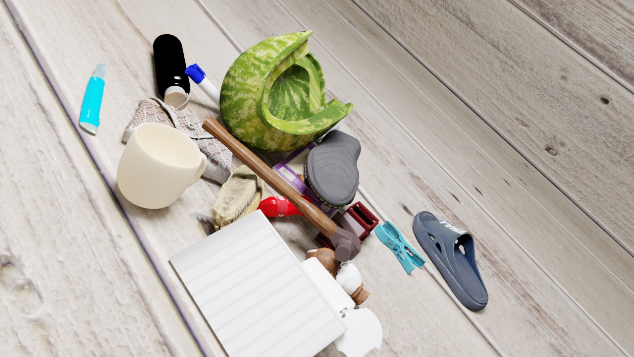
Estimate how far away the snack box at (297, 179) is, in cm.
90.4
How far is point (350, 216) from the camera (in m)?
0.832
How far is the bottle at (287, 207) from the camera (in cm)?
79.6
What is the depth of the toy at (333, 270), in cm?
73.1
